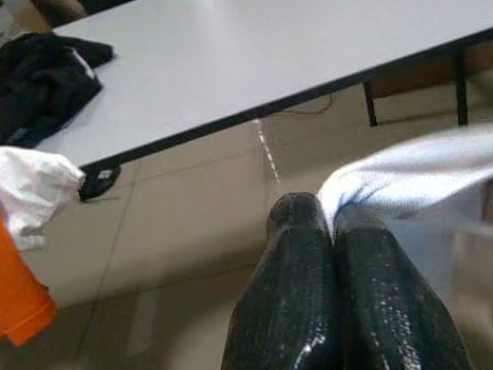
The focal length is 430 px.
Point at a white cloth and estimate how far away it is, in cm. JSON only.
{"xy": [38, 182], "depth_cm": 47.4}
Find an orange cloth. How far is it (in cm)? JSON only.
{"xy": [0, 300], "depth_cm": 48.5}
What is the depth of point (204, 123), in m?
0.471
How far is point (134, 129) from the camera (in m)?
0.506
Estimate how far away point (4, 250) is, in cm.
46.8
